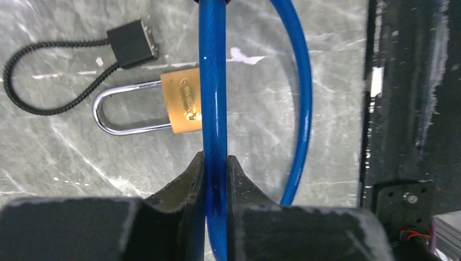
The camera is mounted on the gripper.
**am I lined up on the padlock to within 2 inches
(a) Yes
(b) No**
a

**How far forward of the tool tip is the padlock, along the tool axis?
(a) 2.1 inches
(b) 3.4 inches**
b

